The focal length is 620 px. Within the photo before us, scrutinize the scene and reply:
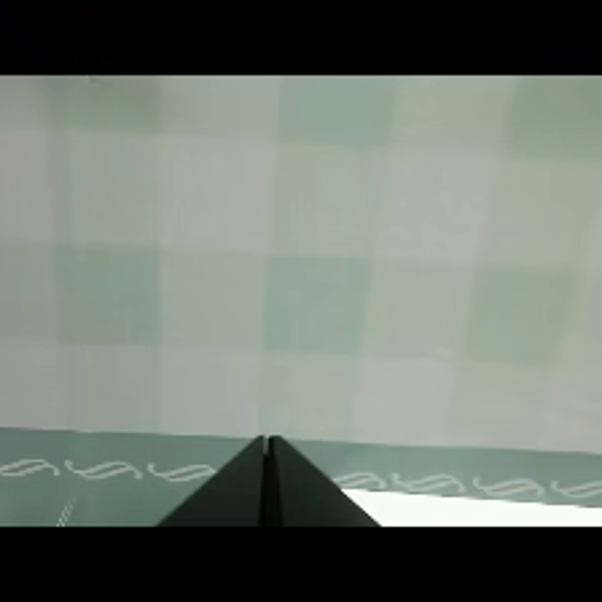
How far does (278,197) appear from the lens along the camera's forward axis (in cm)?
23.7

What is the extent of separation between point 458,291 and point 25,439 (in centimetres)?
19.6

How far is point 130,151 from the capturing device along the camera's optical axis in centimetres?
23.0

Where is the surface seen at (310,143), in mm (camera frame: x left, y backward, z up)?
(-18, -229, 71)

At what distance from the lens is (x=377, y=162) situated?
0.232 metres

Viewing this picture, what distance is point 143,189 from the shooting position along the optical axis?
0.770ft

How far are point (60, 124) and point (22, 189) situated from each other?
0.029 meters

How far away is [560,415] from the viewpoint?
0.888 ft

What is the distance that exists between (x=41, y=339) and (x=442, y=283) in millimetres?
166

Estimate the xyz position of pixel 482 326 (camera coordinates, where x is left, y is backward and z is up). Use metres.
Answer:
(-0.092, -0.257, 0.003)

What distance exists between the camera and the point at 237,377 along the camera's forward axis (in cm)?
26.4

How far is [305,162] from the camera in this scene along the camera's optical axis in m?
0.232

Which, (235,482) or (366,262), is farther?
(366,262)

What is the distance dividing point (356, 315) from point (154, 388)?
0.299 ft

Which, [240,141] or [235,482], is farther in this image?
[240,141]

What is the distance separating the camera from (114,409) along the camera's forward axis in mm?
268

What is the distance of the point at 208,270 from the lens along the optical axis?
0.247m

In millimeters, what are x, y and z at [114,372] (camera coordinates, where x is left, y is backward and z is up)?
(63, -262, -16)

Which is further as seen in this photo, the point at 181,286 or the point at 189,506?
the point at 181,286

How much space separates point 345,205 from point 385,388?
81 millimetres

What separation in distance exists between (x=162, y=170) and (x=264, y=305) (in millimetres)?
66
